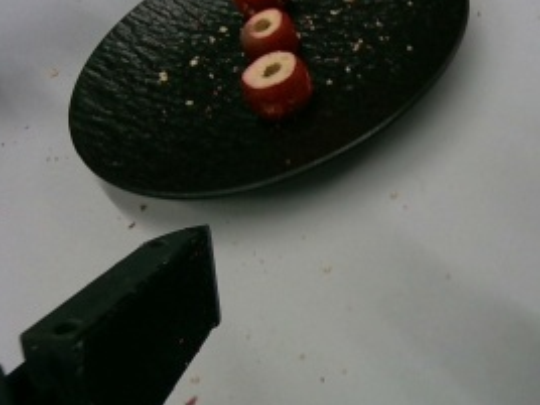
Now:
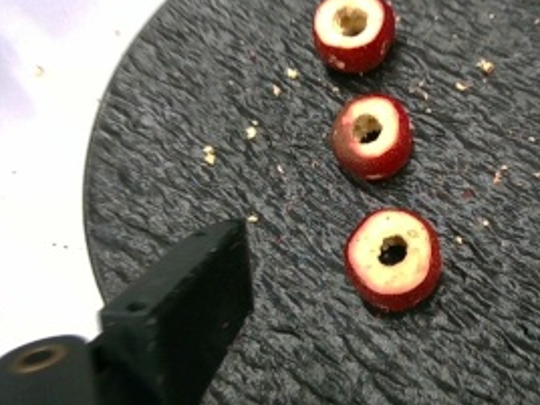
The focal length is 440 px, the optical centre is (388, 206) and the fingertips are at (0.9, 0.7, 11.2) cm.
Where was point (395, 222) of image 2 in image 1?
[274, 56]
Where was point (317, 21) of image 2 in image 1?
out of view
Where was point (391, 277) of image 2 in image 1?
[269, 80]
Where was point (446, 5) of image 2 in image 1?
out of view
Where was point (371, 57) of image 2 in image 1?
[270, 1]
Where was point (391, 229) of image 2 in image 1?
[271, 60]
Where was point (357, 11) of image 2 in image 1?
out of view
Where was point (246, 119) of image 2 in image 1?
[190, 56]
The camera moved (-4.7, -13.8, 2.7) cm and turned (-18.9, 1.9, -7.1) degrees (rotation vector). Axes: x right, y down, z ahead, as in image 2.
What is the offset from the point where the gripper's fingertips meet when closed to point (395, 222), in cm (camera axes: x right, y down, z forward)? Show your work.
In image 1: (274, 56)
Lens distortion: small
Corrected for the turn = (274, 56) rotated by (18.9, -1.9, 7.1) degrees = (267, -155)
Shift in y = -155 - 222 = -377 px
Pixels from centre = -155 - 206 = -361 px
Depth = (focal length * move down - pixels from centre * move ahead) / shift = (440 * (-13.8) - (-361) * 2.7) / (-377) = (-6072 - (-974.7)) / (-377) = -5097.3 / (-377) = 13.5 cm
Right of the camera = (x - centre x) * depth / focal length = (395 - 388) * 13.5 / 440 = 0.2 cm
Down from the camera = (y - centre y) * depth / focal length = (222 - 206) * 13.5 / 440 = 0.5 cm
Offset = (right, down, depth) - fingertips = (0.2, 0.5, 13.5) - (0.9, 0.7, 11.2) = (-0.7, -0.2, 2.3) cm
Between the fingers? no
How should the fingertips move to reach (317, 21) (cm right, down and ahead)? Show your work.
In image 1: out of view, so can't triangulate
Depth ≈ 16.1 cm
Right of the camera = (x - centre x) * depth / focal length = (317 - 388) * 16.1 / 440 = -2.6 cm
Down from the camera = (y - centre y) * depth / focal length = (21 - 206) * 16.1 / 440 = -6.8 cm
Offset = (right, down, depth) - fingertips = (-2.6, -6.8, 16.1) - (0.9, 0.7, 11.2) = (-3.5, -7.5, 4.9) cm
Between the fingers? no
